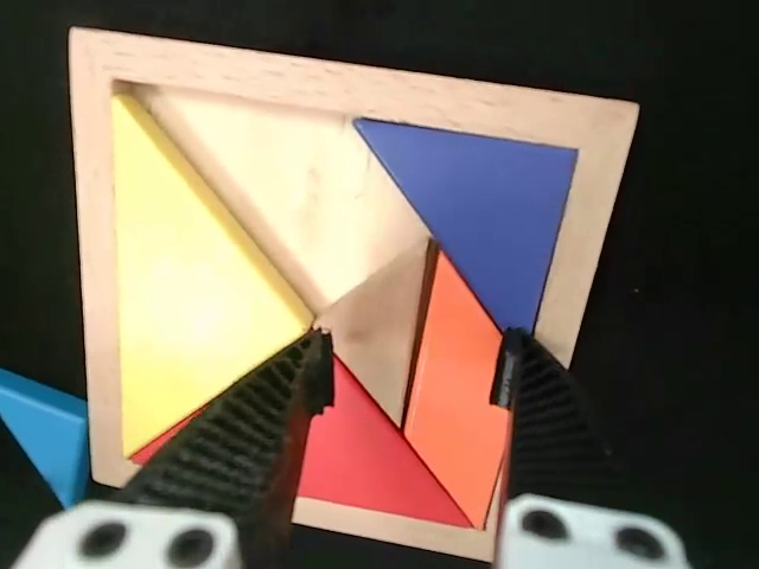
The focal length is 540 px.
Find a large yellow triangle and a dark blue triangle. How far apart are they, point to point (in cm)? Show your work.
Large yellow triangle: at (190, 298), depth ≈ 13.5 cm
Dark blue triangle: at (488, 202), depth ≈ 11.7 cm
Gap in the image plane ≈ 7.4 cm
Depth gap = 13.5 − 11.7 = 1.8 cm
Distance = √(gap in the image plane² + depth gap²) = √(7.4² + 1.8²) = 7.6 cm
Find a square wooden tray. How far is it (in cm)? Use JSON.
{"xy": [357, 84], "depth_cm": 11.7}
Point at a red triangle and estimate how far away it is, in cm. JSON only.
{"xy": [357, 456], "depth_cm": 14.0}
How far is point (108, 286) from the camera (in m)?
0.137
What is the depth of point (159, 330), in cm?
13.8
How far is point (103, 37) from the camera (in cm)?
12.0
